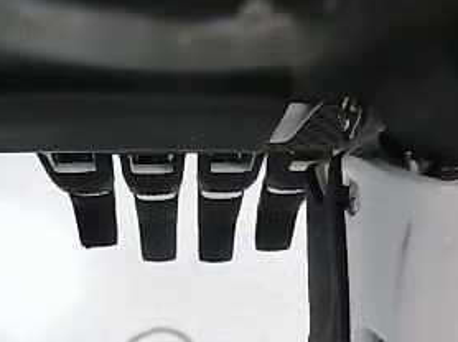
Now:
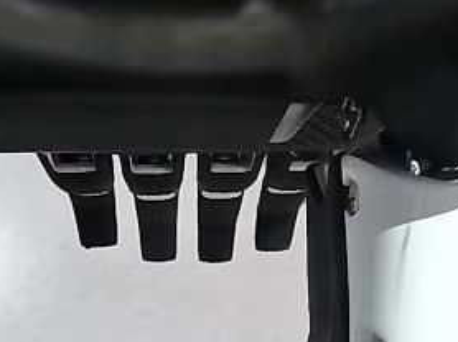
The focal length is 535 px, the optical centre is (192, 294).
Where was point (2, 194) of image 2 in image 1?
[21, 200]
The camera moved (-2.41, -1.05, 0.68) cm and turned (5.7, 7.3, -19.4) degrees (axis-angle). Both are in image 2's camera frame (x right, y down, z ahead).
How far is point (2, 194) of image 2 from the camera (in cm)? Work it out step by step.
Same point in image 1: (21, 200)
Lens distortion: small
Without the rotation = (21, 200) rotated by (-5.7, -7.3, 19.4) degrees = (-19, 186)
Parallax in x = -19 - 2 = -21 px
Pixels from centre = -19 - 192 = -211 px
Depth = (focal length · move right - pixels from centre · move ahead) / parallax = (535 · (-2.41) - (-211) · 0.68) / (-21) = (-1289.35 - (-143.48)) / (-21) = -1145.87 / (-21) = 54.6 cm
